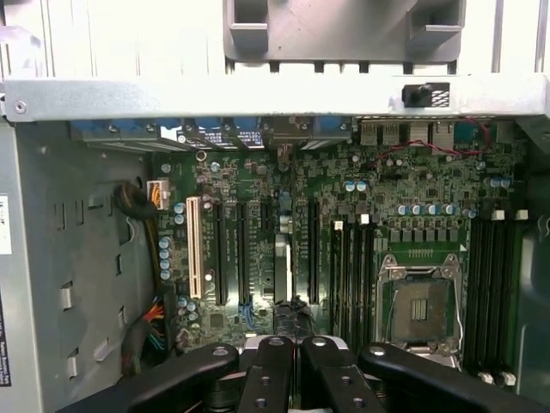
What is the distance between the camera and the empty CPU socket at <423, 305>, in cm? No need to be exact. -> 30 centimeters.
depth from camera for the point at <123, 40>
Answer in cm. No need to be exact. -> 30 centimeters.
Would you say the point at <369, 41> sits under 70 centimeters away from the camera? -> Yes.
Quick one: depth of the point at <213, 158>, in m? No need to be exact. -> 0.29 meters.
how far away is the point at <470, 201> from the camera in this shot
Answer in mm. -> 294 millimeters.
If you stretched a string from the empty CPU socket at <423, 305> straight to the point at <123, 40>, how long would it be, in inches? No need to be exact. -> 14 inches.
